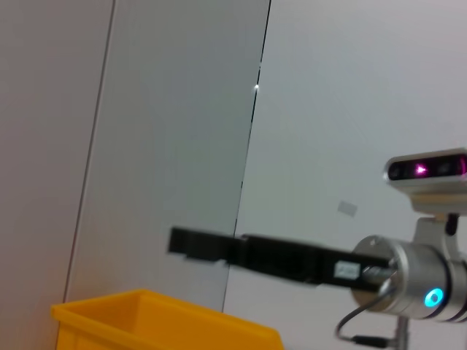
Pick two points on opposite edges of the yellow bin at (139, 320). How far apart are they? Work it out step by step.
True span ≈ 18.8 cm
Opposite edges: (57, 320), (241, 320)
Apparent span = 241 - 57 = 184 px
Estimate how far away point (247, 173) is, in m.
0.83
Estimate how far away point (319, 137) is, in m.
0.79
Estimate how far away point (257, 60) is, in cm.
82.6
